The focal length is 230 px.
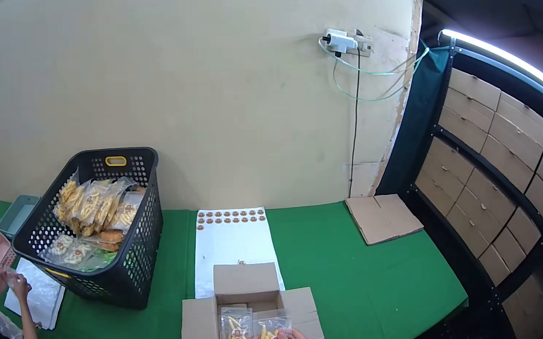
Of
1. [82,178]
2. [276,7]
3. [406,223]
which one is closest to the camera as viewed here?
[276,7]

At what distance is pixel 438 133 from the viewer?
0.977 meters

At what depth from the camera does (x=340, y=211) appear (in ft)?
3.678

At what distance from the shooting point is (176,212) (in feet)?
3.141

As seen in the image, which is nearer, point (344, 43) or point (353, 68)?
point (344, 43)

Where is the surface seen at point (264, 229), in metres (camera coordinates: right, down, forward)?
(-0.029, 0.265, 0.963)

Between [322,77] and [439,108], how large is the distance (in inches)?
27.98

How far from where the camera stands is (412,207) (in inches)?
44.55

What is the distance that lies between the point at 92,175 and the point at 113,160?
0.141 m

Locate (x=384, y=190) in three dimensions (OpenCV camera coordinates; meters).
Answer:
(0.683, 0.136, 1.230)

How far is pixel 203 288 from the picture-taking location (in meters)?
0.690

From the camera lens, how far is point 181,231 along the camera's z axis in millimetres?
882

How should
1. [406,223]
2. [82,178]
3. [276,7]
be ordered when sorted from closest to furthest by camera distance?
[276,7] → [82,178] → [406,223]

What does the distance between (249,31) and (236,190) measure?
665 mm

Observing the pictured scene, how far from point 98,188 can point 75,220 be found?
6.85 inches

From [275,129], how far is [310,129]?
0.148 m

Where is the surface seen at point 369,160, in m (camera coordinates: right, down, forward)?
(0.510, -0.038, 1.091)

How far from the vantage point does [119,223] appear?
609 millimetres

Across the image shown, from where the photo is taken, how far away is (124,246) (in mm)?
419

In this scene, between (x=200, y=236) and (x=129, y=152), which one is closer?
(x=129, y=152)

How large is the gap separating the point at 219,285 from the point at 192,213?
1.549 feet

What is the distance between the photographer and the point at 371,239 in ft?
3.120

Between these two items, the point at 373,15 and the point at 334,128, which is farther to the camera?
the point at 334,128
